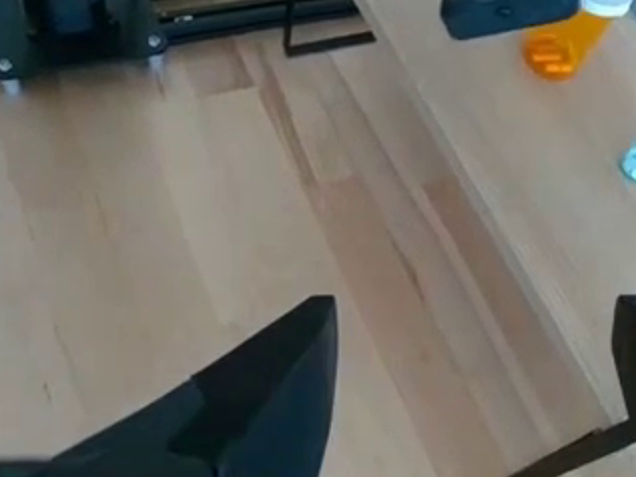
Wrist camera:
**Question:** Is the shelf near <426, 101> farther from the camera than the surface at <311, 5>, or is it the other way around?
(A) the surface at <311, 5>
(B) the shelf near <426, 101>
**Answer:** A

**Question:** Between the surface at <458, 263> and the shelf near <426, 101>, what's the distance?
(A) 1.8 in
(B) 6.4 in
(C) 3.4 in
(D) 12.2 in
**Answer:** B

**Question:** Depth to the surface at <55, 449>, please.
(A) 6.3 in
(B) 10.0 in
(C) 3.9 in
(D) 15.9 in
**Answer:** D

**Question:** Checking: how far is the surface at <287, 123> from my camera right now?
(A) 21.3 in
(B) 12.9 in
(C) 35.0 in
(D) 7.8 in
**Answer:** A

